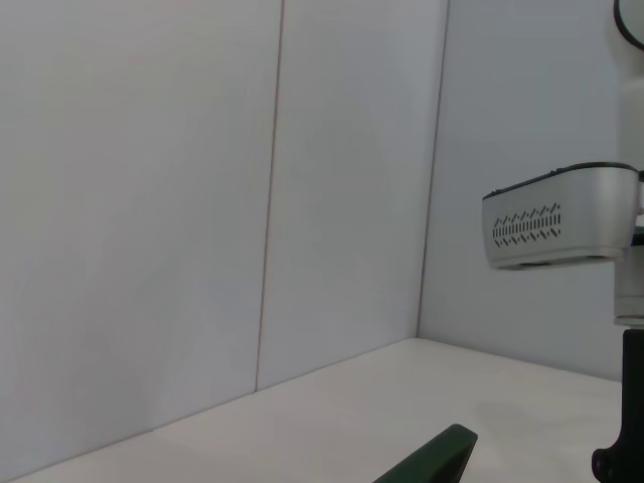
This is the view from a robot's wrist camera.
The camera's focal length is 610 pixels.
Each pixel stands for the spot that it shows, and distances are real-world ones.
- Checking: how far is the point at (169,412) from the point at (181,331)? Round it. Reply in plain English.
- Estimated: 3 inches.
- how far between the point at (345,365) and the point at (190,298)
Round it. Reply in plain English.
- ~11 inches
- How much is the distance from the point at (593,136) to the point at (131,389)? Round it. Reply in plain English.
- About 26 inches, straight-line.
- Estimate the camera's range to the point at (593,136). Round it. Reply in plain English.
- 32 inches.
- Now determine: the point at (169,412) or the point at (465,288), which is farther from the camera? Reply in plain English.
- My answer is the point at (465,288).
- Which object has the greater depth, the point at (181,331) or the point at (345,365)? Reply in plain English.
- The point at (345,365).
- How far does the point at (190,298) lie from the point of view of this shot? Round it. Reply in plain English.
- The point at (190,298) sits about 22 inches away.
